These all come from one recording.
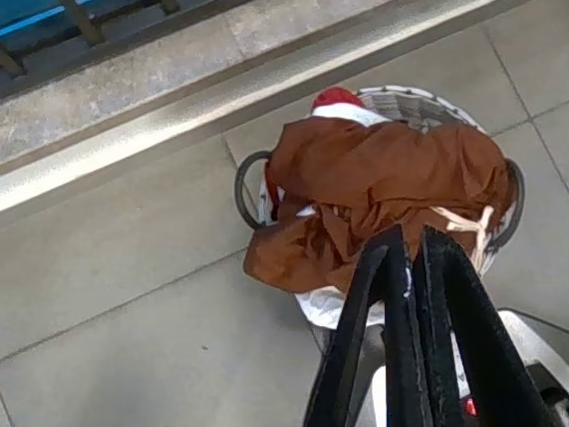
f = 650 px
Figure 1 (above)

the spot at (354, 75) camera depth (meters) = 1.38
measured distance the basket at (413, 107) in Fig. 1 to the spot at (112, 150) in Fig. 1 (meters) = 0.58
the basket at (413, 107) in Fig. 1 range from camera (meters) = 1.05
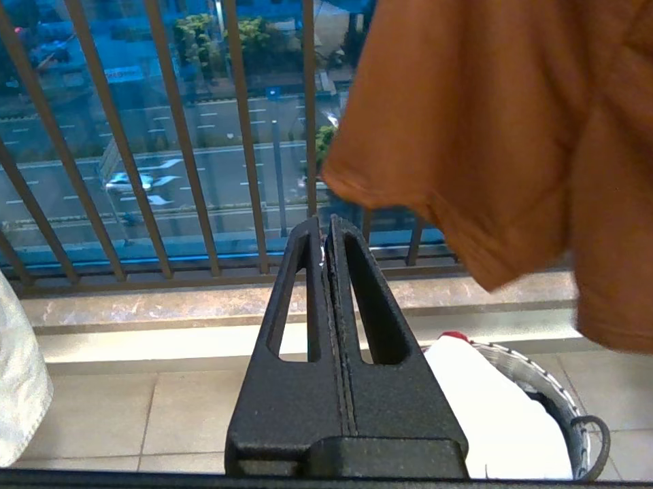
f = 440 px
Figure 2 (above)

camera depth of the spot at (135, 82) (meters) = 0.82
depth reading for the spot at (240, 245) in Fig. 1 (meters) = 1.35
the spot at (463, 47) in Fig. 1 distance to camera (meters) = 1.39
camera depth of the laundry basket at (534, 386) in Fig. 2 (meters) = 0.99
